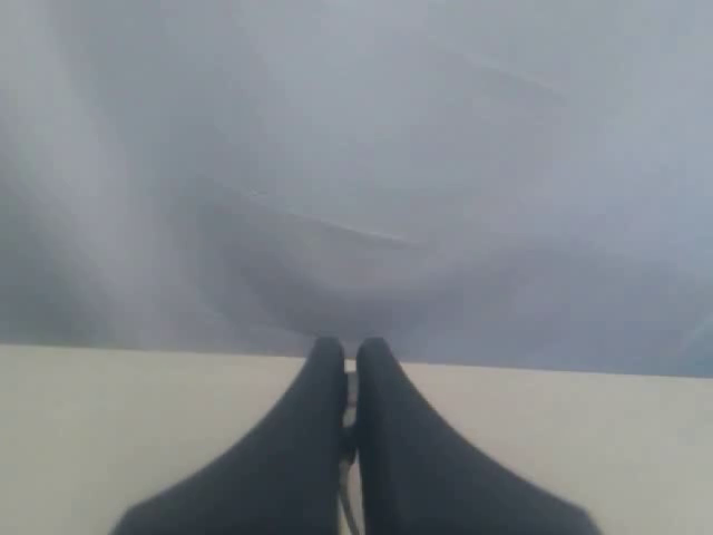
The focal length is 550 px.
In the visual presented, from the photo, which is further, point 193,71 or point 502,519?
point 193,71

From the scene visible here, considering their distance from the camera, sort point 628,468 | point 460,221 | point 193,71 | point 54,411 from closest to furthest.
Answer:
1. point 54,411
2. point 628,468
3. point 193,71
4. point 460,221

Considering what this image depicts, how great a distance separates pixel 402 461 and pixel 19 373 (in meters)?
0.400

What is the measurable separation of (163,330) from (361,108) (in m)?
0.453

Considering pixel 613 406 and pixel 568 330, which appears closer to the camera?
pixel 613 406

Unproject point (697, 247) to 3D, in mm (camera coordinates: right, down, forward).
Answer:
(516, 8, 833)

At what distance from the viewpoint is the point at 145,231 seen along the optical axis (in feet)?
2.309

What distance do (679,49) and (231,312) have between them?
666 mm

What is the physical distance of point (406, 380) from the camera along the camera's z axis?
0.095 m

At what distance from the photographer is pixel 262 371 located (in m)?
0.446

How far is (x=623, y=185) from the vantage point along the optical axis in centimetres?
74.0

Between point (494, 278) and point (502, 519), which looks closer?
point (502, 519)

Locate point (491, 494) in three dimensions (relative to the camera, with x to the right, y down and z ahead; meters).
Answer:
(0.015, 0.028, 0.061)

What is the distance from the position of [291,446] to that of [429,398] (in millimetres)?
427

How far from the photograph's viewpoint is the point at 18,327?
75.8cm

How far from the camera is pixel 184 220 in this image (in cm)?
70.4

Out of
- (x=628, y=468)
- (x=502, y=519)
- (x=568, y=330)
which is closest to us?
(x=502, y=519)

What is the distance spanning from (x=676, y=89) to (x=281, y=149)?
47.2 cm

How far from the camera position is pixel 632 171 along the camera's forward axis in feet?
2.376

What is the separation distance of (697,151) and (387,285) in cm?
44.8

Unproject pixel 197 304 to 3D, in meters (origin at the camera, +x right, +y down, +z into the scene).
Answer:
(-0.228, 0.090, 0.802)

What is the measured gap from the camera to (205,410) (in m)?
0.406

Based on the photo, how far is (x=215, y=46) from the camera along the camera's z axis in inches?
22.05
